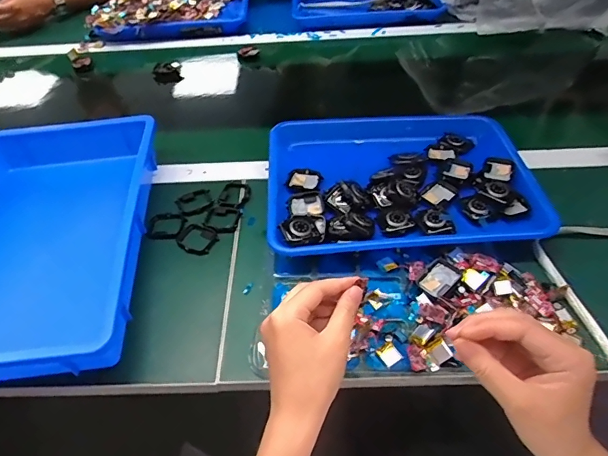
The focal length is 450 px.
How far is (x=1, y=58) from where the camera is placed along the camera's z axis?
990 millimetres

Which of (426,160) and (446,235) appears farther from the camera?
(426,160)

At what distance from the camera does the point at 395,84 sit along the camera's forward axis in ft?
3.632

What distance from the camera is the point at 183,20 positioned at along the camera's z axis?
0.898m

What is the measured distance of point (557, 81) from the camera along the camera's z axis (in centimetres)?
87.3

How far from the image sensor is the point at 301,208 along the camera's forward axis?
53.1cm

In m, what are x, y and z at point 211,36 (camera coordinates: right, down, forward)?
(-0.188, -0.390, 0.907)

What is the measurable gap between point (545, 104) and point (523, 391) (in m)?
0.827

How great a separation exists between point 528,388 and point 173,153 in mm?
576

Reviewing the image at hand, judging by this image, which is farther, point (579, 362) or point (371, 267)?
point (371, 267)

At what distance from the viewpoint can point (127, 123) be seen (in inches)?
24.09

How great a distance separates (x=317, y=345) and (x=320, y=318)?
0.063 m

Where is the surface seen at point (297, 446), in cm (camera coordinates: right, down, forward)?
(-0.4, 15.4, 31.5)

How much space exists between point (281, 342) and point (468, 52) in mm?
714

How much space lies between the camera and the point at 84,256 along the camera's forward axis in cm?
68.8

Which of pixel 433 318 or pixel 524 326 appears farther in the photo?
pixel 433 318

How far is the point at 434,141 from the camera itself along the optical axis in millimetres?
612

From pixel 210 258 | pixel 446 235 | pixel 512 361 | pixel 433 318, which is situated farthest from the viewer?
pixel 210 258

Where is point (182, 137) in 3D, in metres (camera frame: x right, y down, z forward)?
(-0.192, -0.143, 0.703)

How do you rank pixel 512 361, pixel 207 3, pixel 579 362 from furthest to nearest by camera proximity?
pixel 207 3, pixel 512 361, pixel 579 362

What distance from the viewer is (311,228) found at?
49.9cm

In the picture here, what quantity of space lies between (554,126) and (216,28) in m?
0.651

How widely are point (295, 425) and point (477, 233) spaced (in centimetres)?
30.6
